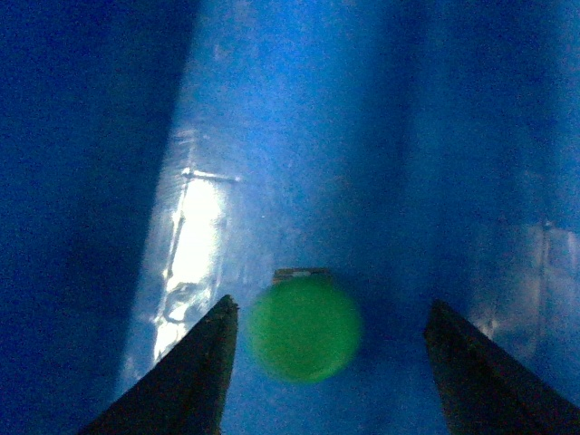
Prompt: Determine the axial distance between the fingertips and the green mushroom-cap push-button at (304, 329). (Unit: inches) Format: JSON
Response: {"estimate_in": 0.2}

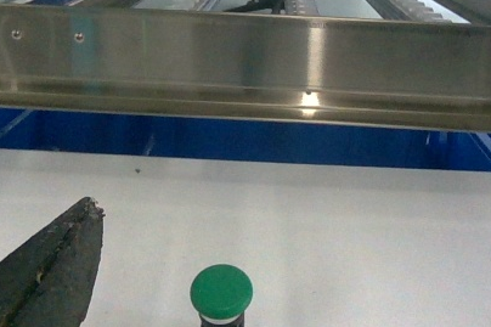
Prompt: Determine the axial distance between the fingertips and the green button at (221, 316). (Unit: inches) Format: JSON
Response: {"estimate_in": 4.1}

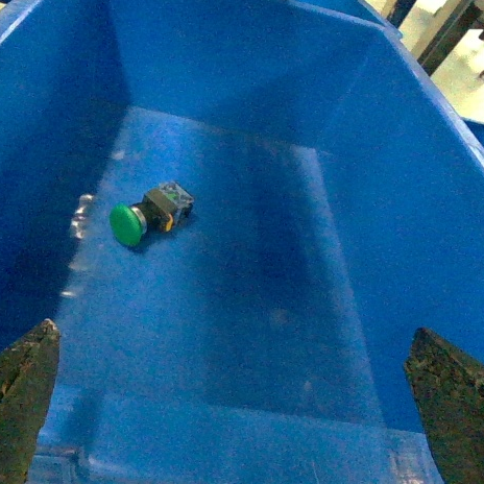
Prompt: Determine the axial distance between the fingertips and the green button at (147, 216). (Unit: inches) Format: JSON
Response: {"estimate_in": 10.2}

